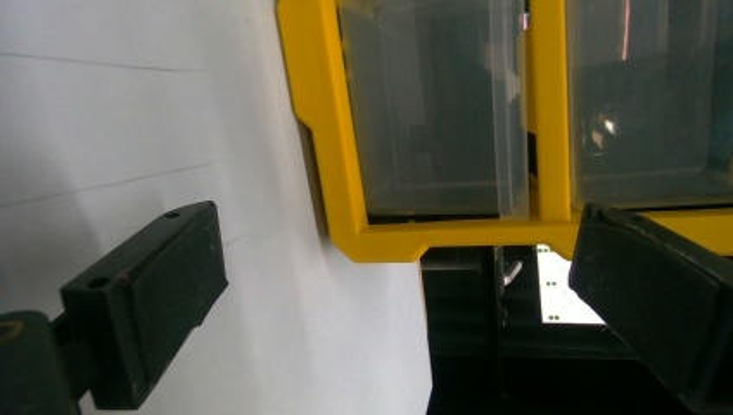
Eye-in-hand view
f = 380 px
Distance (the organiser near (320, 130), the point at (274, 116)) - 0.9 in.
